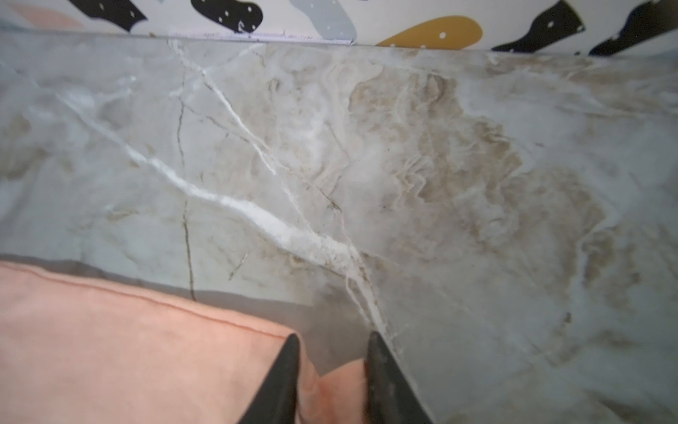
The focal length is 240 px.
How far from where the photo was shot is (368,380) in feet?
0.30

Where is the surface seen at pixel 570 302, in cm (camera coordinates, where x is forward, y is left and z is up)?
(9.3, -9.2, -3.4)

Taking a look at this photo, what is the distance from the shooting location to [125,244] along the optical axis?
4.87 inches

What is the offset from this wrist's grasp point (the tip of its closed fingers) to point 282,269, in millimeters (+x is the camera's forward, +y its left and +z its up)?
(16, 23, 24)

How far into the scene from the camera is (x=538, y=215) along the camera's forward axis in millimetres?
102

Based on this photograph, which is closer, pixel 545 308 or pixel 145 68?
pixel 545 308

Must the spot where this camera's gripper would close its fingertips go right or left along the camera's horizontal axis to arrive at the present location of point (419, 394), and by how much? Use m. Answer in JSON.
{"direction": "right", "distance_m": 0.034}

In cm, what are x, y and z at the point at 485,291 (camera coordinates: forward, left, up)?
(9.7, -6.2, -3.1)

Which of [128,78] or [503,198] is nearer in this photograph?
[503,198]

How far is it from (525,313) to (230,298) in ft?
0.41

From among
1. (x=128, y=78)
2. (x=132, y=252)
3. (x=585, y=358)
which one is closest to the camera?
(x=585, y=358)

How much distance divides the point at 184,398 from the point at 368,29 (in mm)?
206

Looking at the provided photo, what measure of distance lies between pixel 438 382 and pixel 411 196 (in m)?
0.07

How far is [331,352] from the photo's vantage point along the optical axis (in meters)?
0.10

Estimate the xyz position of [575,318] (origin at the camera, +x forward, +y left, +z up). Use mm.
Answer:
(91, -93, -39)

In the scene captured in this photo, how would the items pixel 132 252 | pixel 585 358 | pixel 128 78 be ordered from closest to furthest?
pixel 585 358 < pixel 132 252 < pixel 128 78

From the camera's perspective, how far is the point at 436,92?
0.405ft

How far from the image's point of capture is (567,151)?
0.11m

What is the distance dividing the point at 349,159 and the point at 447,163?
0.154ft

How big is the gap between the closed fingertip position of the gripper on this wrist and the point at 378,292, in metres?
0.03

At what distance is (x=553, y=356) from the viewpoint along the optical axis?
0.09 metres

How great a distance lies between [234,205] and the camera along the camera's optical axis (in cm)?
12.2

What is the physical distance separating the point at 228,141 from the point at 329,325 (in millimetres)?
104

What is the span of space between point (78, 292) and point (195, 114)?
0.10 meters

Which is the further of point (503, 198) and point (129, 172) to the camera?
point (129, 172)

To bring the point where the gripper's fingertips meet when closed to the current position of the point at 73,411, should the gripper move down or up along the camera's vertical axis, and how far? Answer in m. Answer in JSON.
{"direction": "down", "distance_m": 0.030}

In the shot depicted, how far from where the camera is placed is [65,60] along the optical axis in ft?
0.54
